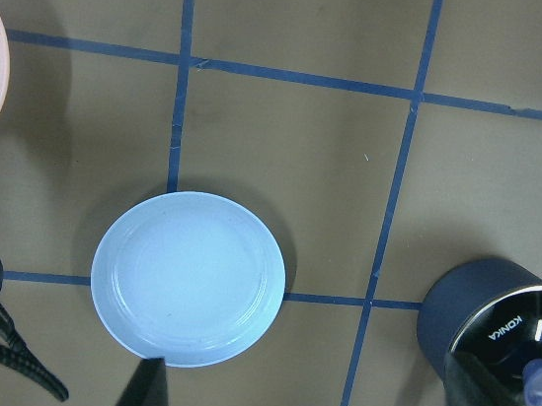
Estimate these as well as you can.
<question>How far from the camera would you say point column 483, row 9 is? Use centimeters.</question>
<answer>I'd estimate 45.8 centimeters.</answer>
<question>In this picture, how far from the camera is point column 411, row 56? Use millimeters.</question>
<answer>Maybe 464 millimeters.</answer>
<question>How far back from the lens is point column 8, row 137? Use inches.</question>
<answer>The camera is 17.3 inches from point column 8, row 137.</answer>
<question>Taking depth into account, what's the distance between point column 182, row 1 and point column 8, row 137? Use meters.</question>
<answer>0.211 meters</answer>
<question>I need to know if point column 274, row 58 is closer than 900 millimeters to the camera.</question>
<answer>yes</answer>
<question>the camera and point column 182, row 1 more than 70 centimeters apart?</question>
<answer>no</answer>
